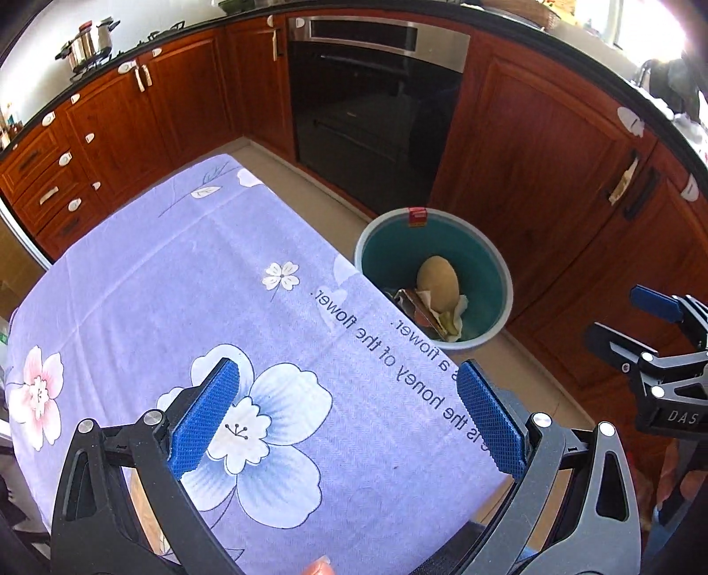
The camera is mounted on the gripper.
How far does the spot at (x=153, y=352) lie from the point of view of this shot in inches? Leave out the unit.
8.6
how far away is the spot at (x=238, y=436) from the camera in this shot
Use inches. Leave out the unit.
7.3
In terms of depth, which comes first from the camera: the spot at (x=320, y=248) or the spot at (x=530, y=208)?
spot at (x=320, y=248)
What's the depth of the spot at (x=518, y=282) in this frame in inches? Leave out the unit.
23.0
